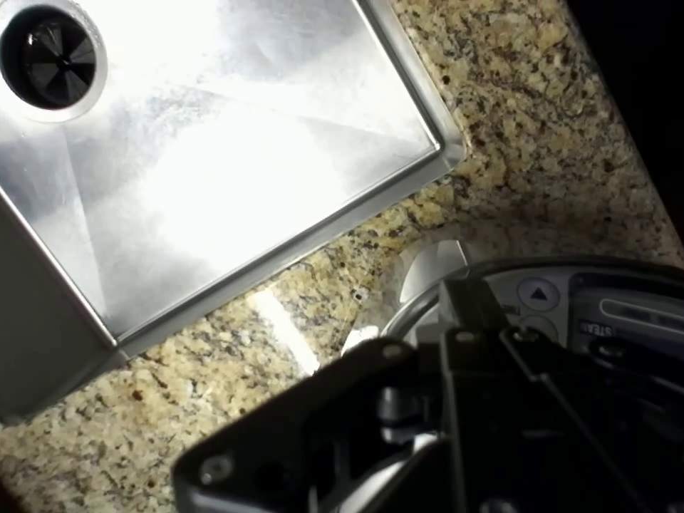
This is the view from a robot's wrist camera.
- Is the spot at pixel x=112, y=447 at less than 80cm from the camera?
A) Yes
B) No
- A
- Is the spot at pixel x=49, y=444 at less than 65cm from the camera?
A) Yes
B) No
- A
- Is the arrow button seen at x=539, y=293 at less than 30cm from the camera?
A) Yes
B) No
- A
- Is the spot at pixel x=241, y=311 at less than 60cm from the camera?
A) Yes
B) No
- A
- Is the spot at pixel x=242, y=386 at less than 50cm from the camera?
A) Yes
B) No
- A
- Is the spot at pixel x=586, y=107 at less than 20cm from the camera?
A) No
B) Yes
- A
